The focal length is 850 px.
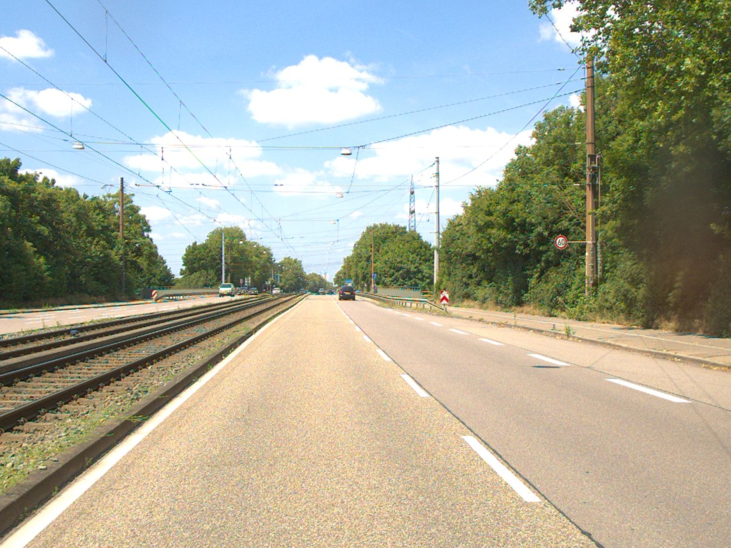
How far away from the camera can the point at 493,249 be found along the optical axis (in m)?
53.7

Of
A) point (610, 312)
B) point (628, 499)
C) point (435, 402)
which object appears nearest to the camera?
point (628, 499)

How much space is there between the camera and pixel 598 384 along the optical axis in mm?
14227

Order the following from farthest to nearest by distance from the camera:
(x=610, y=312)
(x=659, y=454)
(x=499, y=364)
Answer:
(x=610, y=312), (x=499, y=364), (x=659, y=454)

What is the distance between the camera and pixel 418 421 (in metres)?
9.75

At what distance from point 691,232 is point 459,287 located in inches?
1309

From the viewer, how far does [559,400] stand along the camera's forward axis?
12072 mm

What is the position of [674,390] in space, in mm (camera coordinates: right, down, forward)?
(4840, 1747, 13523)

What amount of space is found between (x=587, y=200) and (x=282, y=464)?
33.3 m

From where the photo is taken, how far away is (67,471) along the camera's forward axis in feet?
21.0

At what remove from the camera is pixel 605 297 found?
118 ft

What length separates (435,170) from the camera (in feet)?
246

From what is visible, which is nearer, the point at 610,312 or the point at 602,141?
the point at 610,312

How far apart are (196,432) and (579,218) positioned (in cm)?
3359

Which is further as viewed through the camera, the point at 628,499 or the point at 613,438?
the point at 613,438

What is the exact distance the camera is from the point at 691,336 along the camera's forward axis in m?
25.3

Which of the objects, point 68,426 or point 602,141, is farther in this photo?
point 602,141

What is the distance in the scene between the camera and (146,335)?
25.7 meters

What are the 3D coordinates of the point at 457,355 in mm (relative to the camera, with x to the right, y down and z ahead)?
(2115, 1790, 19655)

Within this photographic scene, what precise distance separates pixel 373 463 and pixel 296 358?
10.8m

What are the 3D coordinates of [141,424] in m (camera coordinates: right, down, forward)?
(-2.44, 1.56, 9.12)

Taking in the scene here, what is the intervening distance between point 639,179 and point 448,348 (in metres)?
13.8

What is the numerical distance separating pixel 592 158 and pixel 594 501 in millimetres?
34054
